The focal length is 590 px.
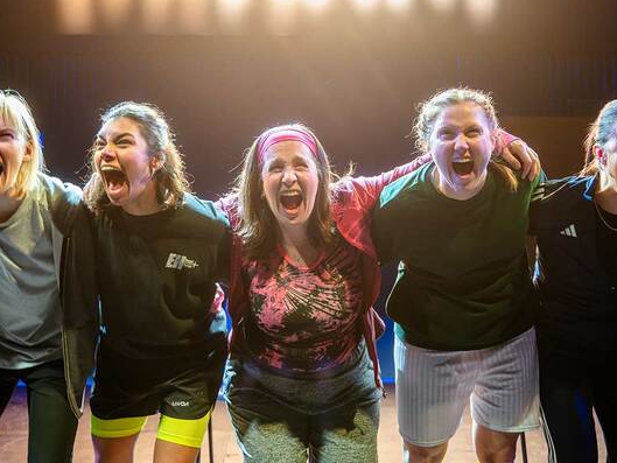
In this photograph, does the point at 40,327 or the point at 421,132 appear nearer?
the point at 40,327

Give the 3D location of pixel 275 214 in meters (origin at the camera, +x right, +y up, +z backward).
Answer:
(-0.11, 0.06, -2.00)

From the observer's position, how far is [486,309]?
2096 mm

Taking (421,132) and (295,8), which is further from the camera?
(295,8)

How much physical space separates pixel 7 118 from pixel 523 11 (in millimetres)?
6934

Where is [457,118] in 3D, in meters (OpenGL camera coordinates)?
(0.53, 0.40, -2.10)

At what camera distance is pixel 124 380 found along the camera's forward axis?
2058mm

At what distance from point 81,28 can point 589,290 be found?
7.18m

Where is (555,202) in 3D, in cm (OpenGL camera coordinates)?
(91, 11, -220)

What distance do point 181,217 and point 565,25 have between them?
6909mm

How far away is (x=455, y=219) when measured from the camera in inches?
83.9

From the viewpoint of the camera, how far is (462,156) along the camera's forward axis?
2059 mm

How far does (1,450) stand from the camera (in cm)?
341

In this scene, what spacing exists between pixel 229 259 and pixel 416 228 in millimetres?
690

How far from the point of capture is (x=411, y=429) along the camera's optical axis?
2226 mm

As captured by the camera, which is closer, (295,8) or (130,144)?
(130,144)

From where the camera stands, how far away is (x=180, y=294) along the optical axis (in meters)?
2.05

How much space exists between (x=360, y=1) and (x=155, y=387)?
6.39 m

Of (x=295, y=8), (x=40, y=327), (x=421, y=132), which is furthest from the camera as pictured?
(x=295, y=8)

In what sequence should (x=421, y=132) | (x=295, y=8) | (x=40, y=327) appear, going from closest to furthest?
(x=40, y=327) → (x=421, y=132) → (x=295, y=8)

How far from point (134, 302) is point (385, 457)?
6.39 feet

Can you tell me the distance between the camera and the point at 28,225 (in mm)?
1984

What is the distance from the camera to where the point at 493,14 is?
7405 mm
